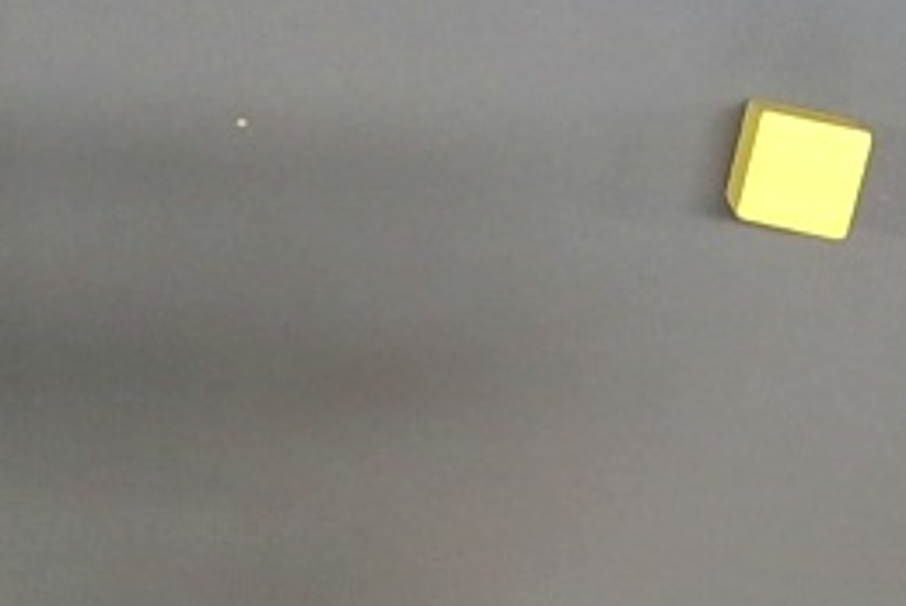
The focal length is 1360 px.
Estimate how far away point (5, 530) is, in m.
0.694
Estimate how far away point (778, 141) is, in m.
0.589
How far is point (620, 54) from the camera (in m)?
0.630
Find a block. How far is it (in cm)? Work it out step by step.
Position in the image: (795, 173)
Edges: (737, 156), (860, 184)
Span in the image = sqrt((860 - 737)**2 + (184 - 156)**2) = 126 px
Physical span ~ 5.4 cm
Depth = focal length * physical span / span in the image = 1360 * 5.4 / 126 = 58.3 cm
